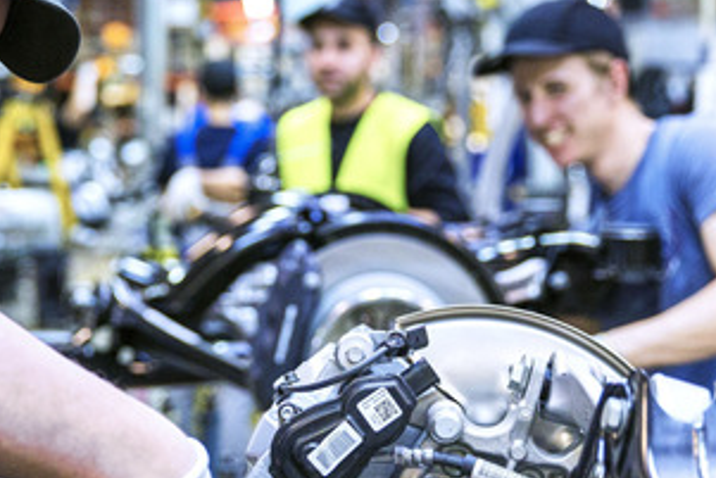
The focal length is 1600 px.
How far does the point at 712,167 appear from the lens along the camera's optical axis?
111 inches

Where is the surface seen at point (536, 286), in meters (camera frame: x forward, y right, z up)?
(3.14, 0.34, -0.09)

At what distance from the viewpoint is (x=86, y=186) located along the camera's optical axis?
9198mm

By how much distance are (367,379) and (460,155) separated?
8488mm

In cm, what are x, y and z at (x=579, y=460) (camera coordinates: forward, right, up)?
(142, 19, -19)

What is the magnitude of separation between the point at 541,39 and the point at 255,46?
17.2 meters

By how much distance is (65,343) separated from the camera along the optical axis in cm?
305

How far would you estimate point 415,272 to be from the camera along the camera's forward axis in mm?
3184

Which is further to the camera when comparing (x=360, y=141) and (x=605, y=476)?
(x=360, y=141)

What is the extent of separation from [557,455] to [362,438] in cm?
19

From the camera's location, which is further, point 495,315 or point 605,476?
point 495,315

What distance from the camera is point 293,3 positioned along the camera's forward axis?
310 inches

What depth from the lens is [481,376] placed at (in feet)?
5.03

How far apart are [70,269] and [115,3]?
11316mm

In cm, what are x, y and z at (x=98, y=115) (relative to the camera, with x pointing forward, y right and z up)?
(1351, -221, 106)

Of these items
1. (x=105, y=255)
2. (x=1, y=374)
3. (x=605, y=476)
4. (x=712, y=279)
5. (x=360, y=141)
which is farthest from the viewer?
(x=105, y=255)

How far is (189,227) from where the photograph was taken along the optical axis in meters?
7.20

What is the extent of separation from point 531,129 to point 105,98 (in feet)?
39.0

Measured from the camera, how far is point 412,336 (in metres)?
1.50

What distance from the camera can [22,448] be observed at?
1066 millimetres

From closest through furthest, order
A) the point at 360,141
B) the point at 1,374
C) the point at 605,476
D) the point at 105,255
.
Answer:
the point at 1,374 < the point at 605,476 < the point at 360,141 < the point at 105,255

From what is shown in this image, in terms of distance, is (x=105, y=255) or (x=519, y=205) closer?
(x=519, y=205)

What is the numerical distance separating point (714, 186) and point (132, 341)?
124 cm
